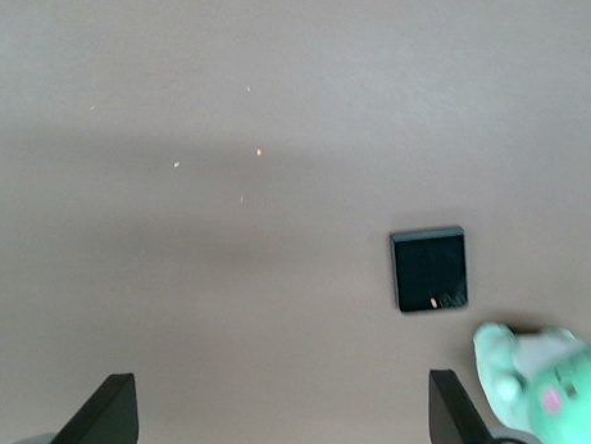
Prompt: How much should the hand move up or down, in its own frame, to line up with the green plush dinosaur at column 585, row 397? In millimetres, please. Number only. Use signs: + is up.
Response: -106

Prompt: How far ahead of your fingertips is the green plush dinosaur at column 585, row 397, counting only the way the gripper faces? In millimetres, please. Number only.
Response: 181

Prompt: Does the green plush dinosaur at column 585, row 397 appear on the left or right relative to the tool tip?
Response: right

